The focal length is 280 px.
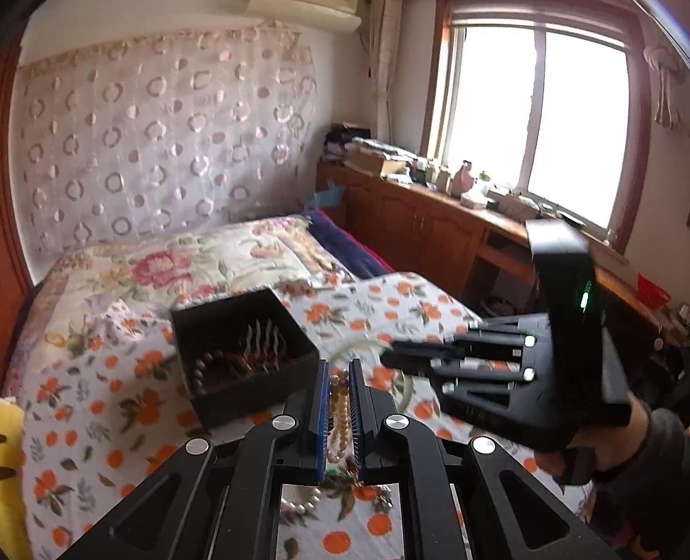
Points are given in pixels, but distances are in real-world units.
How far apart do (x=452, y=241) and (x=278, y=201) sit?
1406mm

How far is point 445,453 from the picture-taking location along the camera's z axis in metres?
0.065

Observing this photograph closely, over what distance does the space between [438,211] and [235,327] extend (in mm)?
1363

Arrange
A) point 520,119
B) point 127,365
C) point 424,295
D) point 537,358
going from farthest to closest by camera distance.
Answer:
point 520,119
point 424,295
point 127,365
point 537,358

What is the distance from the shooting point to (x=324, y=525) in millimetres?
156

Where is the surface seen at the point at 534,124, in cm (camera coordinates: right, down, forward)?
(114.4, -96.5, 121.2)

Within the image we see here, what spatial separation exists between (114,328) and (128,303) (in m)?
0.270

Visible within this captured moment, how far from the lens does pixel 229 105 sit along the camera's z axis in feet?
5.179

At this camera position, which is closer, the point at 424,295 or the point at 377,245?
the point at 424,295

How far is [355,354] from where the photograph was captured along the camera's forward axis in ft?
1.096

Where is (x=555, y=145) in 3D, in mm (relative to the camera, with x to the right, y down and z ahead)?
(1252, -824, 1170)

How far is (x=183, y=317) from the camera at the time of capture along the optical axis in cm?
27.9

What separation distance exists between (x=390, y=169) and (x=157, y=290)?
1533mm

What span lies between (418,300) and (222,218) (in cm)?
193.4

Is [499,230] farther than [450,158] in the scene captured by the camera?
No

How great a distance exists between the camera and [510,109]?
1341mm

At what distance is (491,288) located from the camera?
5.368ft

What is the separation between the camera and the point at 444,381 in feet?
0.524

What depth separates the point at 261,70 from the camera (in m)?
1.552

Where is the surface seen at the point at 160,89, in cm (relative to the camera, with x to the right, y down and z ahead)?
(-119.5, -129.3, 122.3)

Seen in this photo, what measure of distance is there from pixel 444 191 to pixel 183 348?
5.701 ft

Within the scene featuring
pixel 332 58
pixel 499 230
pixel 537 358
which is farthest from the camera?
pixel 332 58

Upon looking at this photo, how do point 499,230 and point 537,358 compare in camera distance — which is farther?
point 499,230
